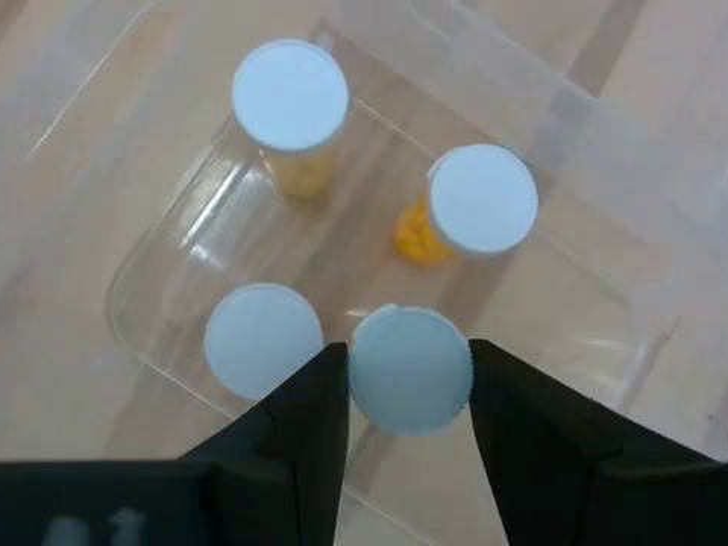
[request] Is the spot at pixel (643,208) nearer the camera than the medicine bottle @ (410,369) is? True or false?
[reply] False.
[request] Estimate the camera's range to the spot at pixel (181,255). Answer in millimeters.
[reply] 172 mm.
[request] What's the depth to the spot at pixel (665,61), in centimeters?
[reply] 19.3 cm.
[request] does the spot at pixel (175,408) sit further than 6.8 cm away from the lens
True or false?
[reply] True.
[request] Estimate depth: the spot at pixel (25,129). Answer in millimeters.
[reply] 166 mm.
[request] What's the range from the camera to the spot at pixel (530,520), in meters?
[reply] 0.074 m.
